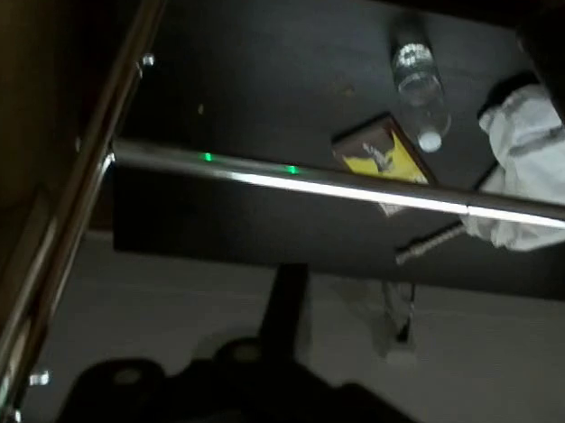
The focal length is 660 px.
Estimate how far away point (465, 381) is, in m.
1.57
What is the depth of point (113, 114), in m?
0.54
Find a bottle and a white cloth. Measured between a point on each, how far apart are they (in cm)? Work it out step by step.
Bottle: at (426, 120), depth ≈ 82.9 cm
White cloth: at (542, 172), depth ≈ 100.1 cm
Difference in the image plane ≈ 20.0 cm
Depth difference = 100.1 - 82.9 = 17.2 cm
Distance = √(difference in the image plane² + depth difference²) = √(20.0² + 17.2²) = 26.4 cm
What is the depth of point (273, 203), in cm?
111.6
